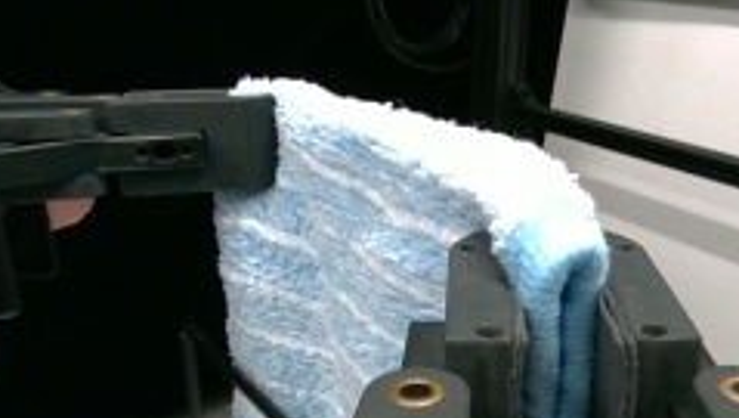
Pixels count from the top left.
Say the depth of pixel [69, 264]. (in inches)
About 47.5 in.
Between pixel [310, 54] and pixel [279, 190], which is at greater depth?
Pixel [310, 54].
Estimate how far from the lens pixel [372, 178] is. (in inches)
About 6.1 in.
